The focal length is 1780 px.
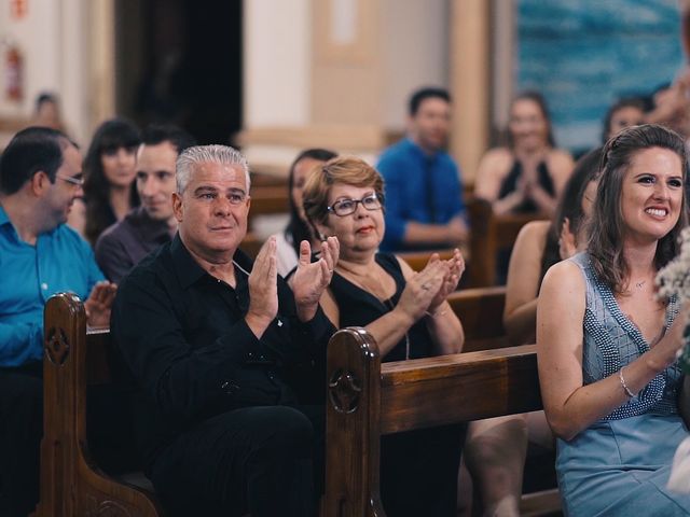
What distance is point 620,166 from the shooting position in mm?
4413

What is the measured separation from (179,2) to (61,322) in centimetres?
1894

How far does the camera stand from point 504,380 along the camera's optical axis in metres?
4.46

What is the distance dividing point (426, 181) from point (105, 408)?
13.7ft

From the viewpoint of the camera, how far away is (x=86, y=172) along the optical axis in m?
7.22

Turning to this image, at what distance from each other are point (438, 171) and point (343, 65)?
340 cm

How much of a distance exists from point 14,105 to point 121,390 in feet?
53.5

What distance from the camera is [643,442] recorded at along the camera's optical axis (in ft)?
14.2

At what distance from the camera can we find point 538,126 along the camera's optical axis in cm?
954

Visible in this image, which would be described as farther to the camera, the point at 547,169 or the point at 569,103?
the point at 569,103

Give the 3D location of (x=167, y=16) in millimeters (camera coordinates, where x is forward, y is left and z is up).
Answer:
(23106, 2301, 3140)

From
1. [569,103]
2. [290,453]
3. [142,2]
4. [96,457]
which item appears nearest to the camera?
[290,453]

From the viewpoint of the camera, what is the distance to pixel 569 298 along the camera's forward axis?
430 centimetres

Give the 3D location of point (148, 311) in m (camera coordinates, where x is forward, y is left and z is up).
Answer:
(4.46, 0.49, -0.13)

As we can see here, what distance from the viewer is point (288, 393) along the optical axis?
15.5 ft

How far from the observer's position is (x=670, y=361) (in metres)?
4.02

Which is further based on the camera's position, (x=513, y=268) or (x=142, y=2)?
(x=142, y=2)

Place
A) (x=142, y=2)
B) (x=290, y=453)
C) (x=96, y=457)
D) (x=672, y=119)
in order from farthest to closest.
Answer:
(x=142, y=2), (x=672, y=119), (x=96, y=457), (x=290, y=453)

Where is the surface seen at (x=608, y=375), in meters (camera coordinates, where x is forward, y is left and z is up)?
(4.32, -0.64, -0.28)

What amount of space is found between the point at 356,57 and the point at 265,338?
7738mm

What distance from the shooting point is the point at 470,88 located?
472 inches

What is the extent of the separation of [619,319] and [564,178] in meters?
5.14

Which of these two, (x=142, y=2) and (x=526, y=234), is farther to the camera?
(x=142, y=2)
